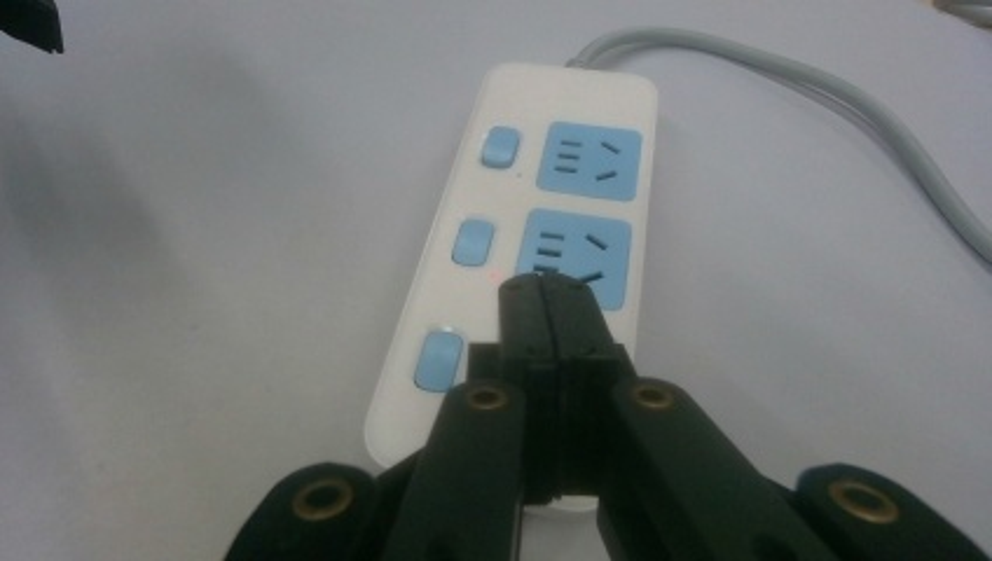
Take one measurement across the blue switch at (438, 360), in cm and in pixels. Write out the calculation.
True size ≈ 1.8 cm
Endpoints: (430, 392), (447, 331)
Apparent size = √((447 - 430)² + (392 - 331)²) = 63 px
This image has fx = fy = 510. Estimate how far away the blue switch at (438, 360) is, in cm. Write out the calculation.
Distance from the camera = focal length × true size / apparent size = 510 × 1.8 / 63 = 14.6 cm
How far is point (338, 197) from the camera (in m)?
0.217
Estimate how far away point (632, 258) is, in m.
0.159
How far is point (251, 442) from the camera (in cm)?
16.7
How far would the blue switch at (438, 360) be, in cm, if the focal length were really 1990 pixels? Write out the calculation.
Distance from the camera = focal length × true size / apparent size = 1990 × 1.8 / 63 = 56.9 cm
